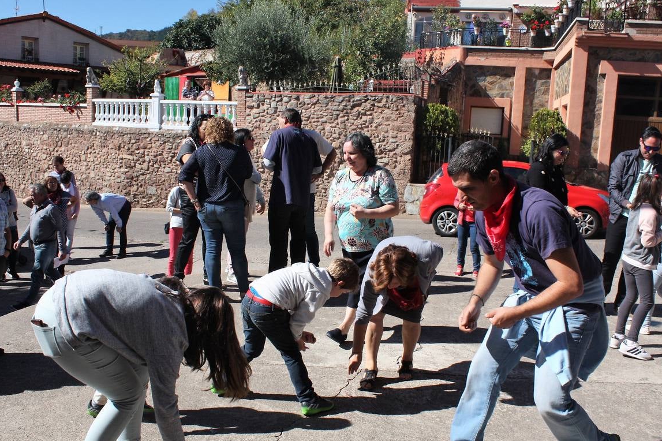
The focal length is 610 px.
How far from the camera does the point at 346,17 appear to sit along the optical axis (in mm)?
37779

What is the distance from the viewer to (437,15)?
30.7 metres

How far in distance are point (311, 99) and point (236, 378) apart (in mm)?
12684

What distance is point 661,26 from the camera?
15131 millimetres

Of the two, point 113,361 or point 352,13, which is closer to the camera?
point 113,361

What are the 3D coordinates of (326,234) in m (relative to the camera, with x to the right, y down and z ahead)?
(-0.04, 0.12, 5.59)

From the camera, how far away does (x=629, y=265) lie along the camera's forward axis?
5.23 meters

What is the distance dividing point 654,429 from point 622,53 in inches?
554

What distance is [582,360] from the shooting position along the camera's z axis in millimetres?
3099

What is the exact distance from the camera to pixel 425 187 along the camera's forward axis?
1197 centimetres

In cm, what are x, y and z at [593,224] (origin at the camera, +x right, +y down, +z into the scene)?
(479, 8, 1116)

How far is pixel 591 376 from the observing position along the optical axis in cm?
470

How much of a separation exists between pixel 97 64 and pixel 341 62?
1157 inches

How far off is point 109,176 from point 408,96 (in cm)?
915

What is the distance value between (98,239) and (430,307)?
7.11 m

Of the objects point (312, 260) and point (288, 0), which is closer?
point (312, 260)

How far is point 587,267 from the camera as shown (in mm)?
3070

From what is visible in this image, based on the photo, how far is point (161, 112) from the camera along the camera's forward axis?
55.9ft

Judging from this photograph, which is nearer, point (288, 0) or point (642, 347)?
point (642, 347)

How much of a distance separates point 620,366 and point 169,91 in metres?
25.4

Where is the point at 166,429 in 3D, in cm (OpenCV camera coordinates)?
(-76, 96, 280)

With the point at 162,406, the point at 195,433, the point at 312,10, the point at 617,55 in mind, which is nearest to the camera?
the point at 162,406

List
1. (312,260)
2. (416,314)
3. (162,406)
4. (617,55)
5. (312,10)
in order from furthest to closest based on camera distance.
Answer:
(312,10), (617,55), (312,260), (416,314), (162,406)
